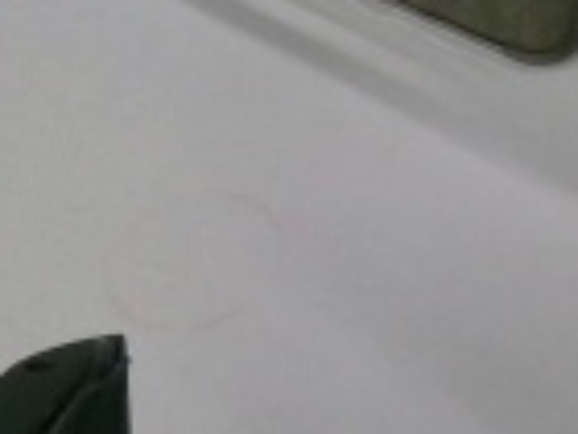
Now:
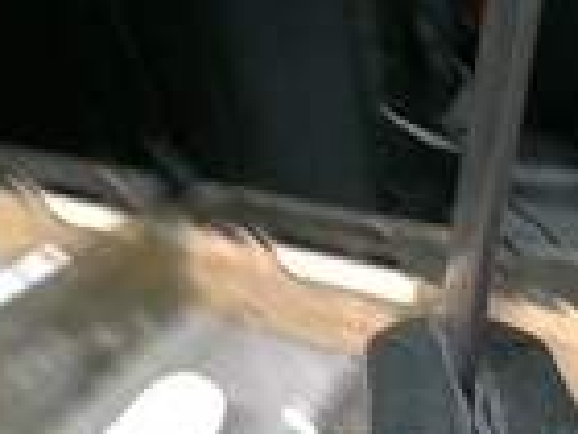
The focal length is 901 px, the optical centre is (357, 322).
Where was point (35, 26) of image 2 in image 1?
out of view
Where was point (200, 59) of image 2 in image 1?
out of view
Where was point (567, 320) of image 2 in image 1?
out of view
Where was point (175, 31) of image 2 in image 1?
out of view
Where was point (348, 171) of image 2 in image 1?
out of view
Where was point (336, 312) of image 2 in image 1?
out of view
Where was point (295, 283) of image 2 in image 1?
out of view
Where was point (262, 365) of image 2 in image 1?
out of view
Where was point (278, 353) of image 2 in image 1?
out of view
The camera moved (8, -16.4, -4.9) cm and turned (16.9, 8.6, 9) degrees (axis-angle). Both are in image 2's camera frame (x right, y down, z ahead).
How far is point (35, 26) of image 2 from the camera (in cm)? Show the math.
In image 1: out of view, so can't triangulate
Depth by eye ≈ 132.0 cm
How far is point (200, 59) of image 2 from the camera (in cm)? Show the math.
In image 1: out of view, so can't triangulate
Depth by eye ≈ 151.7 cm
